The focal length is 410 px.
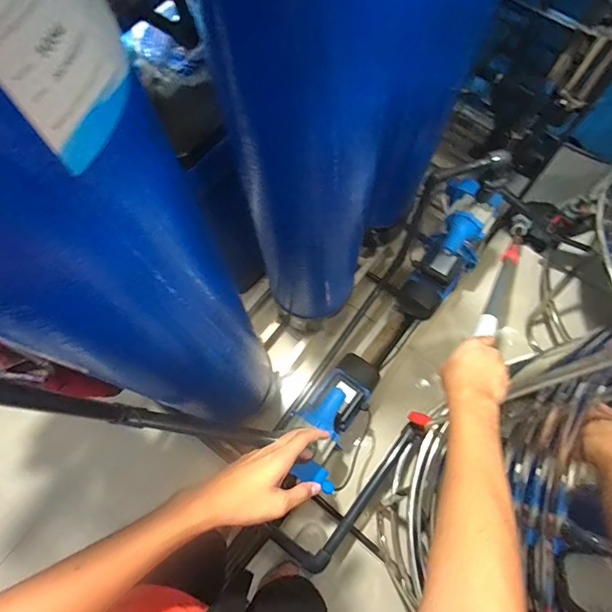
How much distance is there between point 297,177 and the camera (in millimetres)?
719

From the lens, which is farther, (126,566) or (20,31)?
(126,566)

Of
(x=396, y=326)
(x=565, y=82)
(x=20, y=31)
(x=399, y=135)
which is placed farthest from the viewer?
(x=396, y=326)

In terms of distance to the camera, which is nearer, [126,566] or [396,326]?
[126,566]

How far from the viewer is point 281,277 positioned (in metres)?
1.089

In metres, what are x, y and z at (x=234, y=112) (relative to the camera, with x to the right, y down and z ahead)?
(-0.101, -0.275, 0.581)

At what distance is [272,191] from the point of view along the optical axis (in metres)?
0.758

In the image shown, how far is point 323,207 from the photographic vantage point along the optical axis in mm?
797

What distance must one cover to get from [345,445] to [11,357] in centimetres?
97.9

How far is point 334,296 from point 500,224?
86.7 centimetres

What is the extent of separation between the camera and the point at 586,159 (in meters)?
1.609

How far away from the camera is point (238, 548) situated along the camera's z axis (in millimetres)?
1236

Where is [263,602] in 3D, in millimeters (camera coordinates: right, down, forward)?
(-84, 587, 812)

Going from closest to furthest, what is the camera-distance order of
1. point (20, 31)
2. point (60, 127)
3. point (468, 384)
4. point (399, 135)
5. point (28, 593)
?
point (20, 31) < point (60, 127) < point (28, 593) < point (468, 384) < point (399, 135)

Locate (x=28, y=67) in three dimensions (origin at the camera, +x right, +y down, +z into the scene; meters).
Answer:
(-0.135, -0.116, 0.199)

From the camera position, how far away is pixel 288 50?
0.520 m

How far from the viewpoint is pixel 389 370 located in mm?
1428

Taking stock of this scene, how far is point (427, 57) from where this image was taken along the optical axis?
786 millimetres

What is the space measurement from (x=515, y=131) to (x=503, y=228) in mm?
414

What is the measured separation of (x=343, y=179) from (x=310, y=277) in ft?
1.112

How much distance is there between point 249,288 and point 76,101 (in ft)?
4.178

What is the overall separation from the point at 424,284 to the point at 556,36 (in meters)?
0.838

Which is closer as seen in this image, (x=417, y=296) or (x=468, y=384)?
(x=468, y=384)
